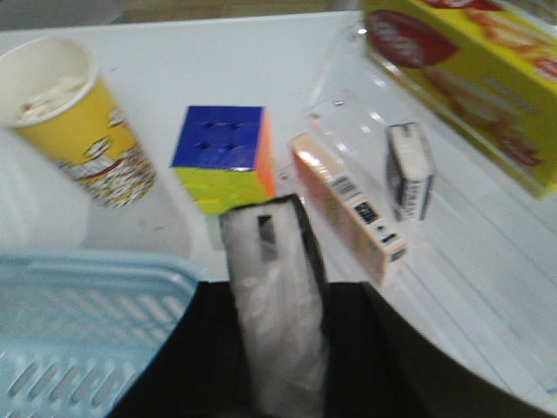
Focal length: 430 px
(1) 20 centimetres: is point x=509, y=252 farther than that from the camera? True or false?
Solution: True.
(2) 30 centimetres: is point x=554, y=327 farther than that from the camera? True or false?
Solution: True.
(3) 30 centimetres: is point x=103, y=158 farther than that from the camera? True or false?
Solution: True.
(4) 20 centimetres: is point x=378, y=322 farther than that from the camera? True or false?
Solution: False.
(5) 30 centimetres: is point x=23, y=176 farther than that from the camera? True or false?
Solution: True.
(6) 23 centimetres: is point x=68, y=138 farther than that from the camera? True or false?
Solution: True.
